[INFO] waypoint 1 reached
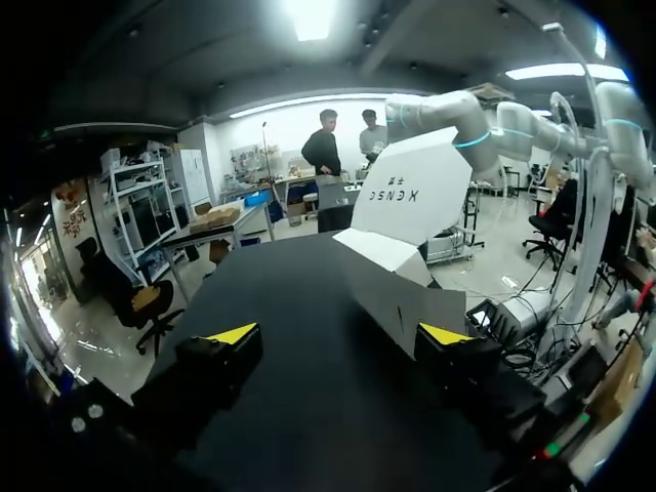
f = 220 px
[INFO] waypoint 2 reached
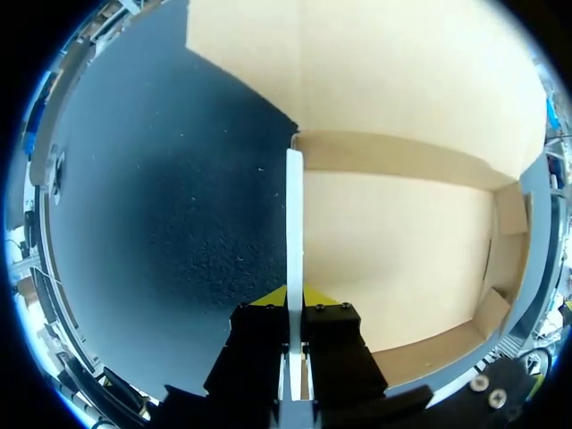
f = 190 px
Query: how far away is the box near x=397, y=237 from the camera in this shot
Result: ~9.9 cm
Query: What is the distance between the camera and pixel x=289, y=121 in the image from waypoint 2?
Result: ~10.0 cm
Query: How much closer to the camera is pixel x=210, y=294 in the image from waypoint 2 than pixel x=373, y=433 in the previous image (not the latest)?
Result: 10.3 cm
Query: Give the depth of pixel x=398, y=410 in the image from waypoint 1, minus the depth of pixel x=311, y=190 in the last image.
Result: 14.1 cm
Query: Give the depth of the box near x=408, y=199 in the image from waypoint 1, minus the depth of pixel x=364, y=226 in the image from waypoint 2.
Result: 15.7 cm
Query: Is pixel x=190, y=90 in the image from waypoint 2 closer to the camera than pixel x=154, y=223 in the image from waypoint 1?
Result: yep
